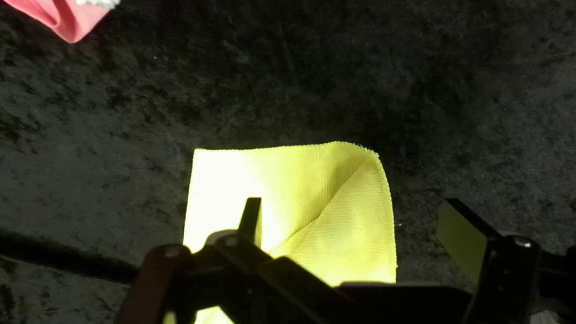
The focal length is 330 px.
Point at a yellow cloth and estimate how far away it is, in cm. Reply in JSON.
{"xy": [318, 183], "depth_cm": 22.9}
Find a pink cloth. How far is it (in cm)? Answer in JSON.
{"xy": [70, 18], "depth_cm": 21.4}
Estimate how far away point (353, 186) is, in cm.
21.3
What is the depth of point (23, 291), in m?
0.278
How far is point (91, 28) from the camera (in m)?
0.220
